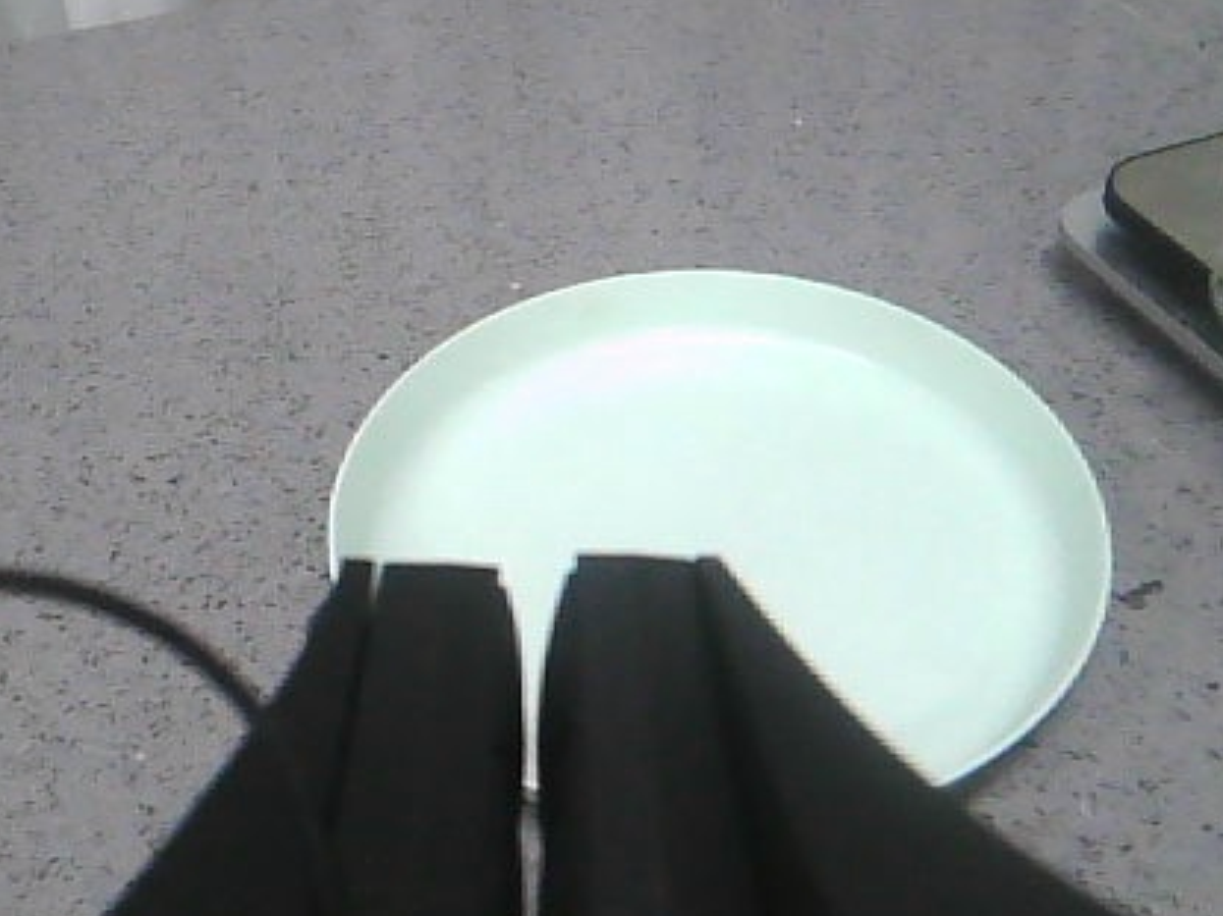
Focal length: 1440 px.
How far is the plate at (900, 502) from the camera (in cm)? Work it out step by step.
Real size: about 18.1 cm
Edge pixels: (346, 458), (1105, 563)
Size in the image = sqrt((1105 - 346)^2 + (563 - 458)^2) = 766 px
Distance = focal length * real size / size in the image = 1440 * 18.1 / 766 = 34.0 cm
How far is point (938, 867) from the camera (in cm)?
7.3
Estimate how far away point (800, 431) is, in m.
0.387
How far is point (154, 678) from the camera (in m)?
0.338
